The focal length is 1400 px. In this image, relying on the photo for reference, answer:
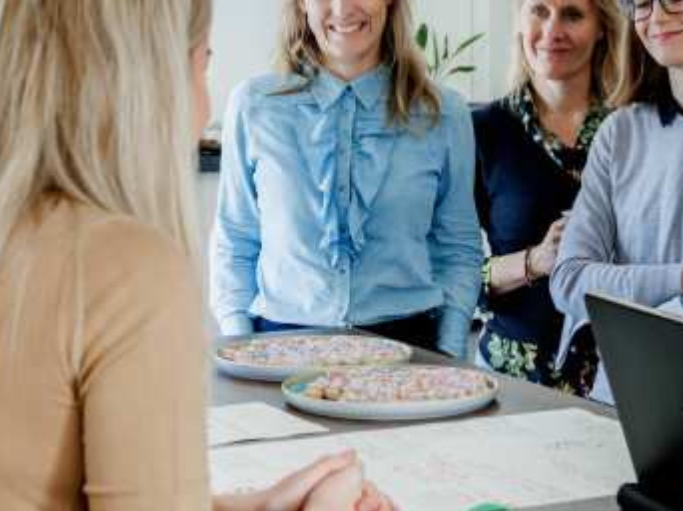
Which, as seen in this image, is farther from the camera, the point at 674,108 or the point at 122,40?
the point at 674,108

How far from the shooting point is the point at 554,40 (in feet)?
9.34

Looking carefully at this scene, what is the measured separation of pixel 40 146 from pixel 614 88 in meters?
1.85

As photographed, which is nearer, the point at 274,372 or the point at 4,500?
the point at 4,500

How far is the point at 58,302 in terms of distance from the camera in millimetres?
1095

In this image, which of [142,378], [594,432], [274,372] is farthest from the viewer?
[274,372]

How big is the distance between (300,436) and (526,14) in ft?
4.48

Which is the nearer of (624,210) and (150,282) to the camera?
(150,282)

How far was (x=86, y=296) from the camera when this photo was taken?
1.09 meters

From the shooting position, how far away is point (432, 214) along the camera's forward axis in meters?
2.84

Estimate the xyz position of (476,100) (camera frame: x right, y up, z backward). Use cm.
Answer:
(69, 79, -715)

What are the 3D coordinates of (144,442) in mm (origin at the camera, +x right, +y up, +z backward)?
(-151, -144, -1071)

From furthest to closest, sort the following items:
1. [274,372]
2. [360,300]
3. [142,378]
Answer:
[360,300] → [274,372] → [142,378]

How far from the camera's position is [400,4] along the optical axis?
9.34ft

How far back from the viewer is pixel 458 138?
9.29ft

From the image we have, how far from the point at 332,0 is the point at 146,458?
5.98 ft

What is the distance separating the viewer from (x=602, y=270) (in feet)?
7.92

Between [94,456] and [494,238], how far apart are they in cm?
193

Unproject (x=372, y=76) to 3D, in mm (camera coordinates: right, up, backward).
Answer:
(62, 358, -2816)

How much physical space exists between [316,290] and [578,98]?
2.26ft

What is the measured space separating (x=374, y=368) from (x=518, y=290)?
760 millimetres

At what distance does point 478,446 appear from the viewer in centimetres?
176

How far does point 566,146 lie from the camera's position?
283 centimetres
